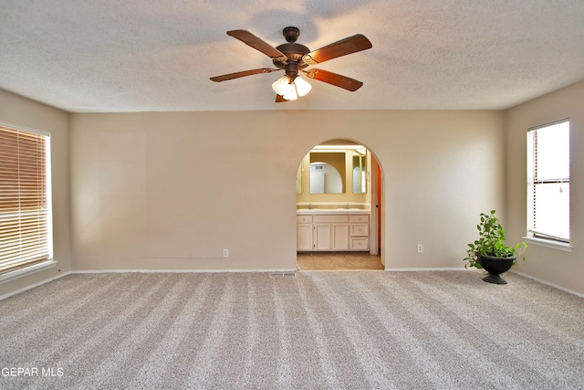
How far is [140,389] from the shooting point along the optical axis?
164cm

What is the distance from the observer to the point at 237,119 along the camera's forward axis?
3.97 m

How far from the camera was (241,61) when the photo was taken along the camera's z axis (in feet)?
7.99

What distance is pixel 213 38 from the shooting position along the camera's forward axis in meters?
2.06

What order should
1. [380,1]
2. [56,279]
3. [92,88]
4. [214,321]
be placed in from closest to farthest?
[380,1] < [214,321] < [92,88] < [56,279]

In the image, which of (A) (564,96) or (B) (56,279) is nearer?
(A) (564,96)

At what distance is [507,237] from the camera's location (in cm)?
396

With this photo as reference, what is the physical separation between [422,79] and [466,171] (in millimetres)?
1869

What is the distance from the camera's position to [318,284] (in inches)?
136

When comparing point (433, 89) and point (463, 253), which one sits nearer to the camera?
point (433, 89)

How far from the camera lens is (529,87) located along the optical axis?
10.1ft

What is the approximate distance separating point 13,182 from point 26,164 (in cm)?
28

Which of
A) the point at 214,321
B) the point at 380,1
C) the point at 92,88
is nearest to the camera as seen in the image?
the point at 380,1

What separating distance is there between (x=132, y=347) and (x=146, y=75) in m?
2.44

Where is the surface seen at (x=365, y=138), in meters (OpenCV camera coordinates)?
(1.08, -0.83, 4.00)

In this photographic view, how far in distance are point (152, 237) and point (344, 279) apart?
281 centimetres

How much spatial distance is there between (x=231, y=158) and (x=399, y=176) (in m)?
2.48

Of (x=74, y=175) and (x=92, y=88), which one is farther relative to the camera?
(x=74, y=175)

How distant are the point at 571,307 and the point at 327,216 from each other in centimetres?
336

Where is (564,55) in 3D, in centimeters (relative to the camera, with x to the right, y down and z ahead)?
(235, -121, 235)

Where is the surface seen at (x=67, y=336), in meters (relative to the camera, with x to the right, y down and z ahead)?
(-1.84, 1.16, 2.23)

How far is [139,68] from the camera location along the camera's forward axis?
257cm

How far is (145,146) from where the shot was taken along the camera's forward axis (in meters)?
3.98
